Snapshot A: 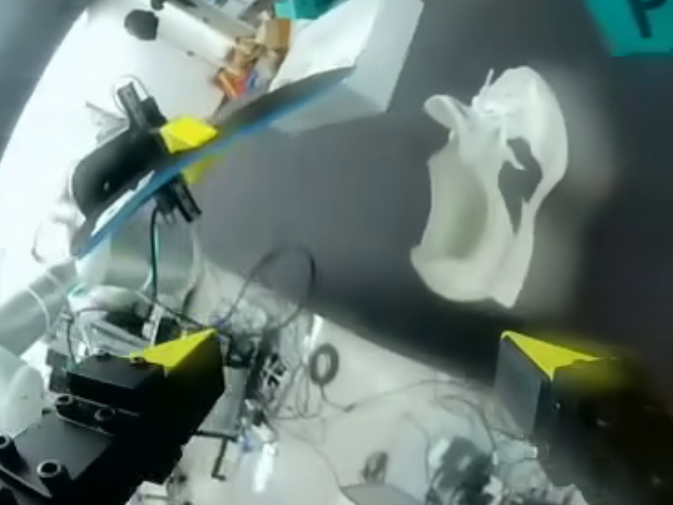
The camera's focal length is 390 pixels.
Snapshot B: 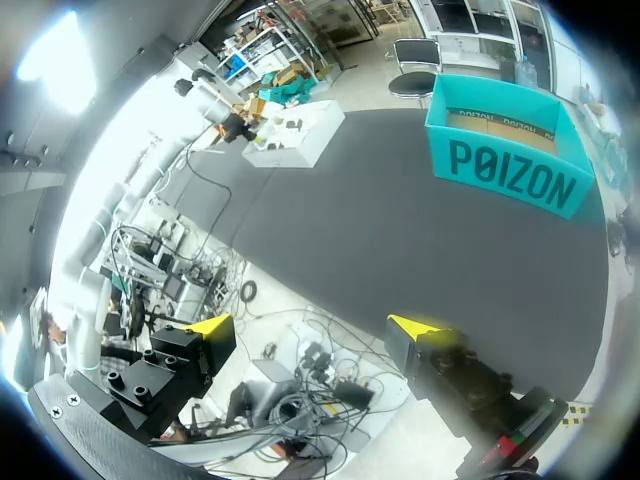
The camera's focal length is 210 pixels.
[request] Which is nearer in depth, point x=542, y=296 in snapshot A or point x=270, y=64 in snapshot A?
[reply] point x=542, y=296 in snapshot A
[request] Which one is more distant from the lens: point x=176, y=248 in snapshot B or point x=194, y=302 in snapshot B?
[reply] point x=176, y=248 in snapshot B
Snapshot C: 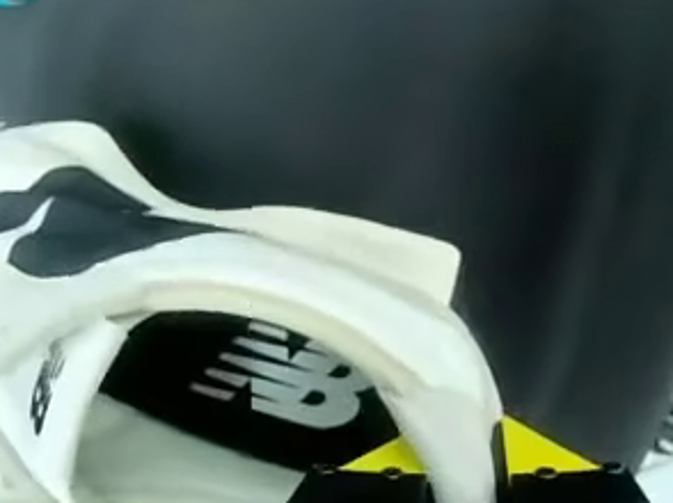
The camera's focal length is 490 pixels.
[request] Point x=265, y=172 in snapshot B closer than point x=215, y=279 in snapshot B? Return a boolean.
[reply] true
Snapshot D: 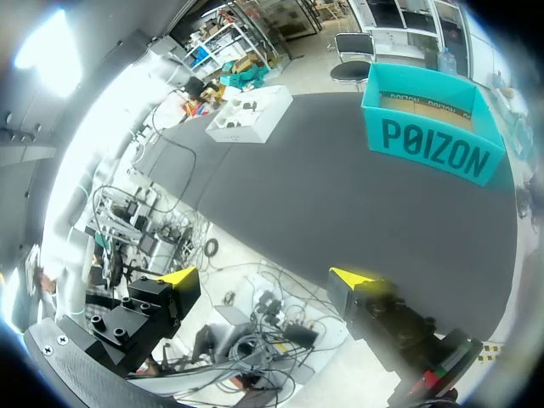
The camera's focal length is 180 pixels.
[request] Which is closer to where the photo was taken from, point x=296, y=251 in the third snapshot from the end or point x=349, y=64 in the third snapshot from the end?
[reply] point x=296, y=251 in the third snapshot from the end
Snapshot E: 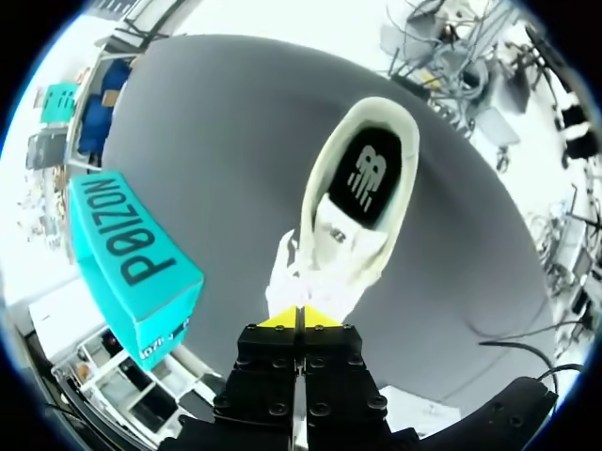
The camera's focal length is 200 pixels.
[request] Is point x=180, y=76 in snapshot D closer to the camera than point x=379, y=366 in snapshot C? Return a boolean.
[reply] false
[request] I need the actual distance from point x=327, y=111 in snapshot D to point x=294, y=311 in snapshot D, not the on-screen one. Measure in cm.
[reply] 107.5 cm
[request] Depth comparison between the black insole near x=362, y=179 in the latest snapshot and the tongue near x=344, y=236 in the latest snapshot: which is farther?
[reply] the black insole
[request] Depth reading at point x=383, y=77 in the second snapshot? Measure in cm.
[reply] 216.5 cm
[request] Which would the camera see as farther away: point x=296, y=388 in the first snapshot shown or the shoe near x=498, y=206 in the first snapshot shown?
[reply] point x=296, y=388 in the first snapshot shown
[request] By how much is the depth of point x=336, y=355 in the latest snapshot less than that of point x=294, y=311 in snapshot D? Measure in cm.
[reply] 88.8 cm
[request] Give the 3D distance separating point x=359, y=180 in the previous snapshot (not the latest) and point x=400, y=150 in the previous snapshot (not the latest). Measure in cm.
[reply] 15.0 cm
